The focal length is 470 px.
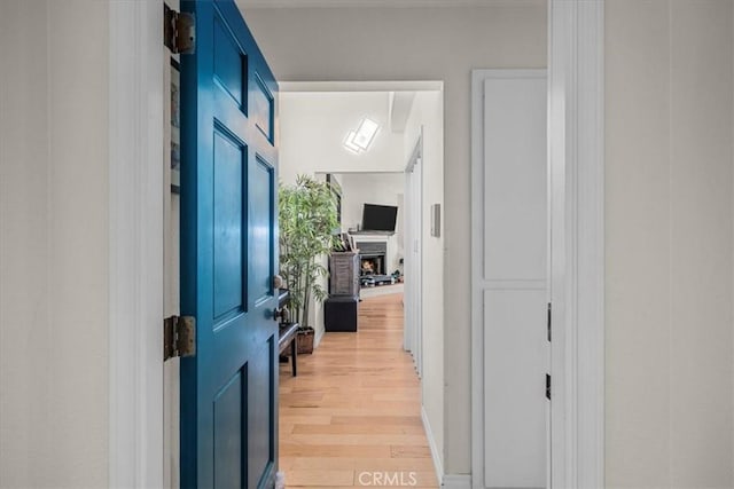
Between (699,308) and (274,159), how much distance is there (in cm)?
167

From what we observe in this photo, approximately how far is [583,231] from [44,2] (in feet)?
4.18

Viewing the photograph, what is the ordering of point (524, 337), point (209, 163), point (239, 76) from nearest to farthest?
point (209, 163), point (239, 76), point (524, 337)

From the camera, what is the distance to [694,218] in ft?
3.42

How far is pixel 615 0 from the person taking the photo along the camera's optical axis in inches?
41.1

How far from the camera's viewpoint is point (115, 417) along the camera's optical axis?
39.2 inches

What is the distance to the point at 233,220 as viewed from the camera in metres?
1.50

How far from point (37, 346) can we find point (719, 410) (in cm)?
150

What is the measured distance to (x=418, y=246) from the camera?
4.36 m

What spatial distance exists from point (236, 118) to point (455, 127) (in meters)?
1.20

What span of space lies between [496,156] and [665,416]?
150cm

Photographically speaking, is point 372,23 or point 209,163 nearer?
point 209,163

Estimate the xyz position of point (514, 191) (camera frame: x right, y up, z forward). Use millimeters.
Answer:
(727, 260, 2301)

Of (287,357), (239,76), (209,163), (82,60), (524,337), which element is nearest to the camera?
(82,60)

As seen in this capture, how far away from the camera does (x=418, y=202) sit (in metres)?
4.39

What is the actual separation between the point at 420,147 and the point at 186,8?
2.62m

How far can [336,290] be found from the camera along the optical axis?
6410 millimetres

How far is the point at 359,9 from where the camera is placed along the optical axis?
7.71 ft

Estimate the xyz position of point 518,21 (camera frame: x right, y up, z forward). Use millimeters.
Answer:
(756, 1112, 2318)

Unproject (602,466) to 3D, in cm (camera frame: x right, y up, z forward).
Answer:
(52, -50, 104)

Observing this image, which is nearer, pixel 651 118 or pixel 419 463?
pixel 651 118

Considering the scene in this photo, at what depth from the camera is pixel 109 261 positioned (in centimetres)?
100

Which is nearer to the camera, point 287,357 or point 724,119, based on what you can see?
point 724,119
